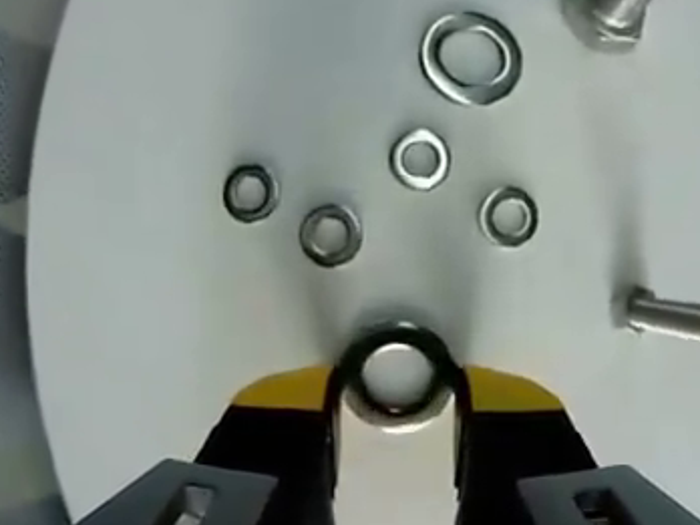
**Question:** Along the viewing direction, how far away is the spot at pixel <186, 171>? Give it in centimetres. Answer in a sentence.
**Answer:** That's 13.7 cm.

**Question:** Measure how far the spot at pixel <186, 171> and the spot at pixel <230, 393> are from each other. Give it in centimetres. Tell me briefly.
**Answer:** Around 7.6 cm.

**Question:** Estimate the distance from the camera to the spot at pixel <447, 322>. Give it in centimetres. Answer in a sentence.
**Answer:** The spot at pixel <447, 322> sits about 12.9 cm away.

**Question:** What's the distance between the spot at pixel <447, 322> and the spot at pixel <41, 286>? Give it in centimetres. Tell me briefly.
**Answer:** 15.9 cm

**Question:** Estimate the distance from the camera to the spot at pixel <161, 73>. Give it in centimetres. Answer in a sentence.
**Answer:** Its depth is about 13.8 cm.

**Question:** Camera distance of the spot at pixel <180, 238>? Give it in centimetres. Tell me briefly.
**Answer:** Looks like 13.8 cm.

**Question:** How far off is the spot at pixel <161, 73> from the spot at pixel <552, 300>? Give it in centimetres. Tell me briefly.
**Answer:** Roughly 15.9 cm in a straight line.

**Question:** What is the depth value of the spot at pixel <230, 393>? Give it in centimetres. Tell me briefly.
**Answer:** About 13.7 cm.

